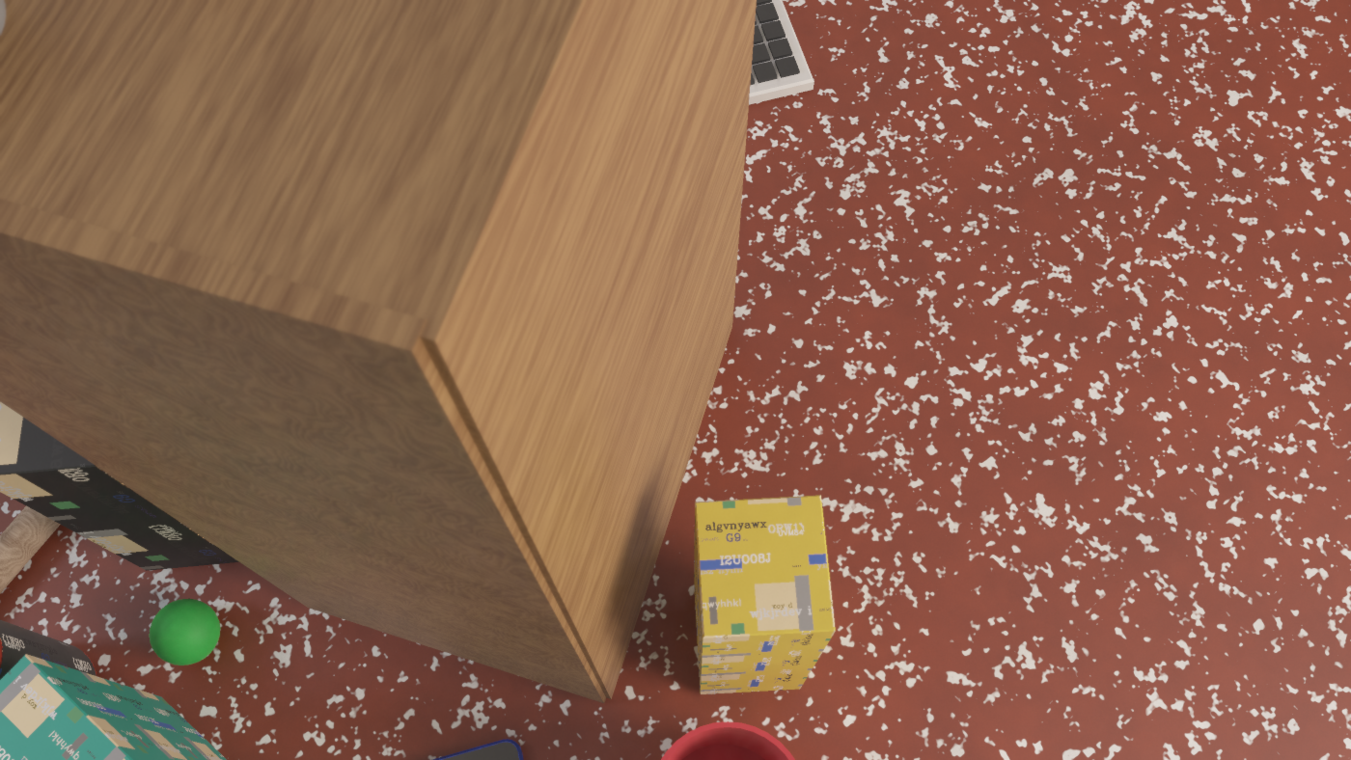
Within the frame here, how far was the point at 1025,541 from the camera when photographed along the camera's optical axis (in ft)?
2.59

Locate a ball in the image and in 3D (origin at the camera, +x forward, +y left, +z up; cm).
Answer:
(184, 632), at (73.2, 31.3, -16.1)

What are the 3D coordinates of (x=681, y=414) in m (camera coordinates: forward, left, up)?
(0.697, -0.004, -0.021)

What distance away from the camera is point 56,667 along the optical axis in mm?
624

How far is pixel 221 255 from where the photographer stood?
0.809 feet

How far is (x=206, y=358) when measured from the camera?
11.39 inches

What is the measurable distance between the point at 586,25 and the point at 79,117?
0.12 meters

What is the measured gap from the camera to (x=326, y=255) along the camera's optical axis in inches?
9.69

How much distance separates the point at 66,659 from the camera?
2.380 feet

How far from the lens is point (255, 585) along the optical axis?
2.575 ft

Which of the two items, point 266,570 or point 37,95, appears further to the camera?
point 266,570

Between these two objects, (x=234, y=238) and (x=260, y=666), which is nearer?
(x=234, y=238)

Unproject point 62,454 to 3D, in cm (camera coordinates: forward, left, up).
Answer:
(60.3, 32.3, -3.9)

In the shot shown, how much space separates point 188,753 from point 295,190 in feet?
1.77

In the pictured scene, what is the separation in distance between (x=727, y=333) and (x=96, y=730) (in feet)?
1.53

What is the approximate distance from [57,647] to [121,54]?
1.902ft

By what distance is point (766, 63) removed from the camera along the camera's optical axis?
36.60 inches

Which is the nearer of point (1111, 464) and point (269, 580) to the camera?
point (269, 580)
